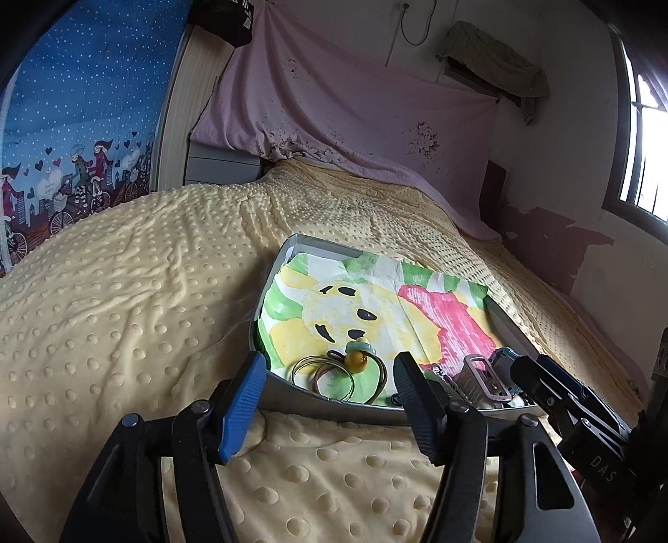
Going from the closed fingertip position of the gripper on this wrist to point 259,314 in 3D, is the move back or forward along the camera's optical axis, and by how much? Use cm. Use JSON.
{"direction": "forward", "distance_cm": 4.4}

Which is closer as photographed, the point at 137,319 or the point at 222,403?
the point at 222,403

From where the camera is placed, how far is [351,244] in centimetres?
44.2

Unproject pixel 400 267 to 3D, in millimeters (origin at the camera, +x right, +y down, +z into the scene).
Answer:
(104, -34, 368)

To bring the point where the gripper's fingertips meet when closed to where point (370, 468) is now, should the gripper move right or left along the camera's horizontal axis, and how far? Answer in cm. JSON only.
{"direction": "right", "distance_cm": 2.4}

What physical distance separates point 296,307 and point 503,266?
44.15 inches

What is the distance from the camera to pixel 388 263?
0.365 metres

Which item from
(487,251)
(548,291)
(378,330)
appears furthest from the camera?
(487,251)

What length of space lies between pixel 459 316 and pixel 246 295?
0.974ft

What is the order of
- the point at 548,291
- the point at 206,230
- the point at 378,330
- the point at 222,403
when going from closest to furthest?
the point at 222,403, the point at 378,330, the point at 206,230, the point at 548,291

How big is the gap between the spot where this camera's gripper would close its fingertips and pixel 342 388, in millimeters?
61

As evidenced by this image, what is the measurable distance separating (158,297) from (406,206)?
40.20 inches

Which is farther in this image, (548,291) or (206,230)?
(548,291)

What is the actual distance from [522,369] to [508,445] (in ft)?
0.330

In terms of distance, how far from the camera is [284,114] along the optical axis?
110.2cm

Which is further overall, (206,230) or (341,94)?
(341,94)

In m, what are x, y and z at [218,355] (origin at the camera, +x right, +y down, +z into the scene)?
(-0.078, 0.045, 0.163)

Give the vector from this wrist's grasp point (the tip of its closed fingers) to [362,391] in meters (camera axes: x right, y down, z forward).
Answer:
(0.024, 0.040, 0.050)

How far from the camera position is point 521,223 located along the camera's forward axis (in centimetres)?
122.6

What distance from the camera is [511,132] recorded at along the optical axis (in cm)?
119.4

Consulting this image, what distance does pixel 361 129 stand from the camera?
1.241 m

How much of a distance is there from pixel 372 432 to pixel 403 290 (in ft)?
0.803

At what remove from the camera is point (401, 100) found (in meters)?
1.204

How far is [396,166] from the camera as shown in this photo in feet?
3.740

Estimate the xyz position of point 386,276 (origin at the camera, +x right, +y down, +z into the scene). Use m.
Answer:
(0.082, -0.021, 0.363)

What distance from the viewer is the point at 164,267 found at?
0.228 m

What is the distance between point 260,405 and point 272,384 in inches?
1.05
